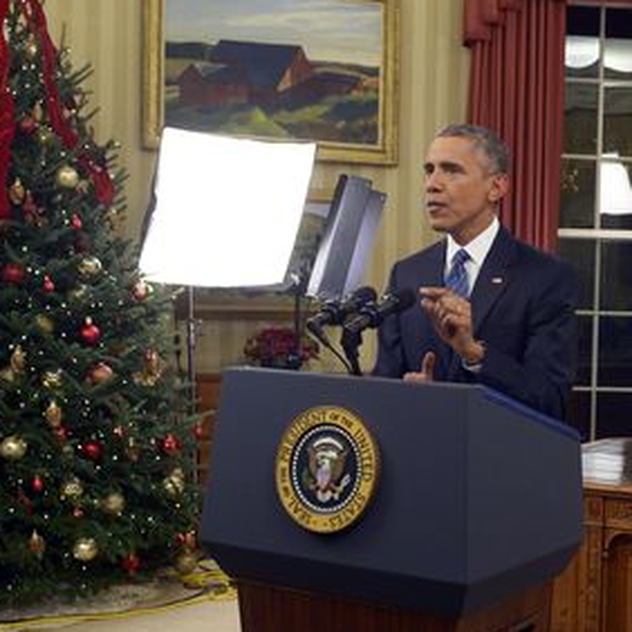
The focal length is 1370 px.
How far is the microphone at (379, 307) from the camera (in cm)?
207.4
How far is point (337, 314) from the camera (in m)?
2.062
